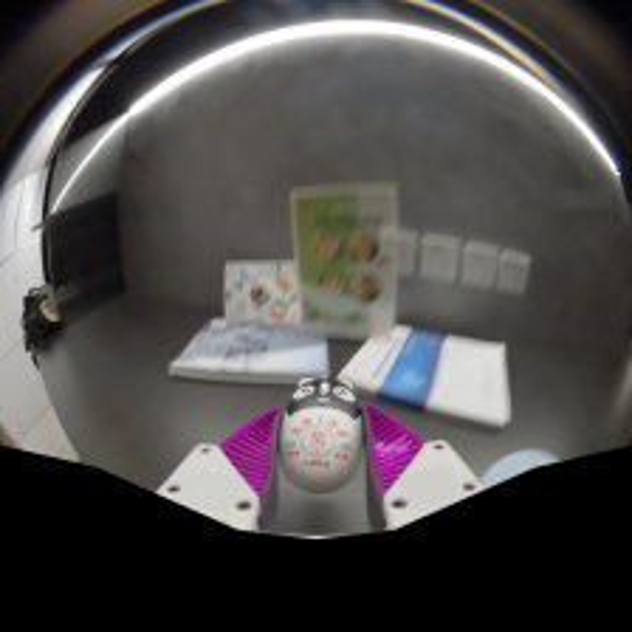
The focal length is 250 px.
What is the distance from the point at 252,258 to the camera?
0.63 m

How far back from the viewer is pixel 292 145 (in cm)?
49.0

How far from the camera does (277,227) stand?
582mm

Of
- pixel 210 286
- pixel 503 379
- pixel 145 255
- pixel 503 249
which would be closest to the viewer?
pixel 503 379

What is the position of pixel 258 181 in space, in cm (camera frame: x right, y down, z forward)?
(-14.8, -33.9, 55.0)

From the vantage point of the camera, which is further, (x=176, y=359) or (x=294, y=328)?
(x=294, y=328)

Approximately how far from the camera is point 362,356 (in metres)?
0.44

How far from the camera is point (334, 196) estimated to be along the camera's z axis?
1.460ft

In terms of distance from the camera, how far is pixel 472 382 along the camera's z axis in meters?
0.35

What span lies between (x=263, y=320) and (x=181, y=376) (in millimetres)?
264

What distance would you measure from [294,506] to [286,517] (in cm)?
1.8

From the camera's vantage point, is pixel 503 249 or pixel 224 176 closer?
pixel 503 249

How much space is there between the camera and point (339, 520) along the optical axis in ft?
0.61

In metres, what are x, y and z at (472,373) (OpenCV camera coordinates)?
(0.284, 0.107, 0.375)

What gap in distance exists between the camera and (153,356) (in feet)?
1.53

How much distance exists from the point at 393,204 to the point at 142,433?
22.88 inches

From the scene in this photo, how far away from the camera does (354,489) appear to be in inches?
8.90

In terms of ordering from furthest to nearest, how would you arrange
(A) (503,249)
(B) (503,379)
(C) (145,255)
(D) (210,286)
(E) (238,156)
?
(C) (145,255), (D) (210,286), (E) (238,156), (A) (503,249), (B) (503,379)

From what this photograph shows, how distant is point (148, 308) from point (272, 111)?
753mm

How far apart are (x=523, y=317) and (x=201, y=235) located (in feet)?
3.05

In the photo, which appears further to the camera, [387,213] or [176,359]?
[176,359]

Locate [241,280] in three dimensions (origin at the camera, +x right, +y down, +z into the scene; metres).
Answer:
(-0.194, -0.089, 0.613)

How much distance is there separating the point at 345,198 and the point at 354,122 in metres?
0.22
